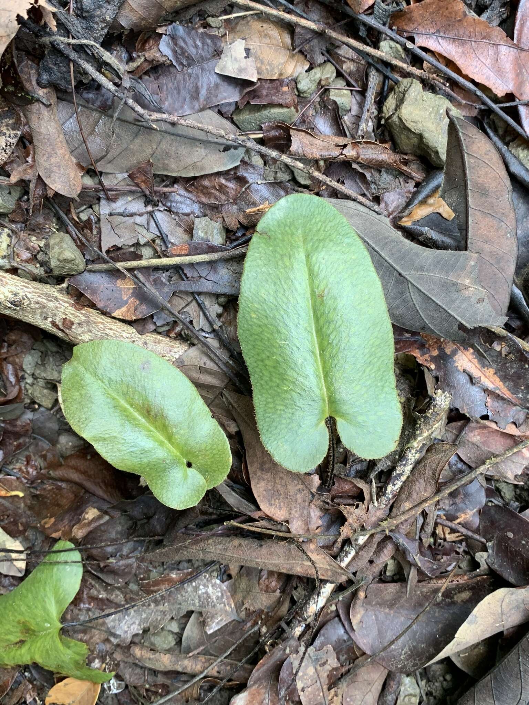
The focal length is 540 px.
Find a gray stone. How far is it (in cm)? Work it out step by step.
Position in the image: (418, 120)
Opposite edges: (398, 83), (442, 166)
Size in pixels = sqrt((442 - 398)^2 + (166 - 83)^2) = 94 px
True size: about 3.5 cm
Distance = focal length * true size / size in pixels = 540 * 3.5 / 94 = 20.1 cm
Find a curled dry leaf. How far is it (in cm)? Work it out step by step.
Position in the image: (450, 272)
Opposite edges: (423, 331), (487, 139)
Size in pixels = sqrt((487 - 423)^2 + (331 - 139)^2) = 202 px
True size: about 7.3 cm
Distance = focal length * true size / size in pixels = 540 * 7.3 / 202 = 19.5 cm
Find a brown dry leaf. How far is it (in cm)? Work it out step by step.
Position in the image: (254, 555)
Opposite edges: (142, 554), (350, 574)
Size in pixels = sqrt((350 - 142)^2 + (574 - 554)^2) = 209 px
True size: about 7.7 cm
Distance = focal length * true size / size in pixels = 540 * 7.7 / 209 = 19.9 cm
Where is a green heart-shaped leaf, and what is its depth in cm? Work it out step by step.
Position in the image: (317, 335)
Opposite edges: (293, 196), (321, 460)
Size in pixels = sqrt((321 - 293)^2 + (460 - 196)^2) = 265 px
True size: about 8.7 cm
Distance = focal length * true size / size in pixels = 540 * 8.7 / 265 = 17.7 cm
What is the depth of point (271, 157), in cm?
19.9
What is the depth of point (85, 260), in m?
0.197
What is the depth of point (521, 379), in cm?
20.5
